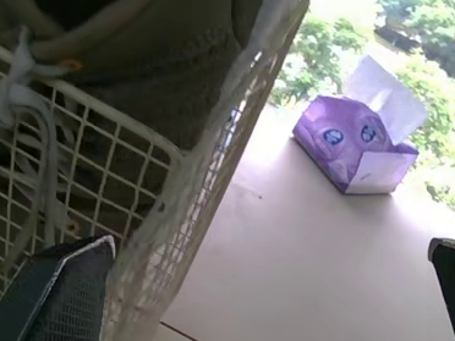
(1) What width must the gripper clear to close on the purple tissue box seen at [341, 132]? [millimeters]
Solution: 78 millimeters
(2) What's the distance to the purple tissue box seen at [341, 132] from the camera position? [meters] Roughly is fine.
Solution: 0.49 meters
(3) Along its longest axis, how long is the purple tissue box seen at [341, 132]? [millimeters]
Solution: 123 millimeters
